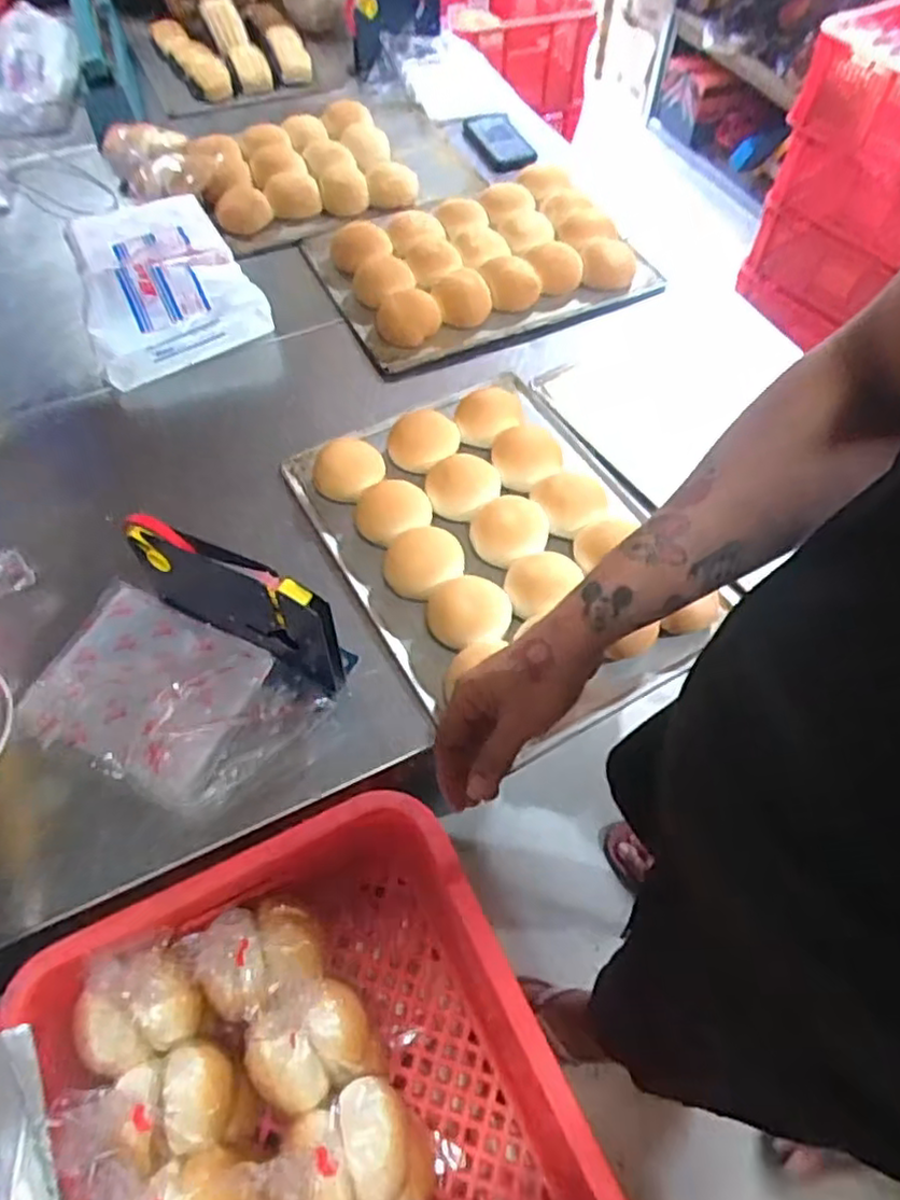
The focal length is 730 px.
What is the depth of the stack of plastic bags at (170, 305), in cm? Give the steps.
Edge pixels: (97, 361), (266, 295)
Real size ≈ 24.7 cm
Size in pixels = √((266 − 97)² + (361 − 295)²) = 181 px
Depth = focal length × real size / size in pixels = 730 × 24.7 / 181 = 99.6 cm
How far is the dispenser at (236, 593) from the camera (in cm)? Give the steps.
Edge pixels: (123, 530), (346, 656)
Real size ≈ 23.8 cm
Size in pixels = √((346 − 123)² + (656 − 530)²) = 256 px
Depth = focal length × real size / size in pixels = 730 × 23.8 / 256 = 67.9 cm
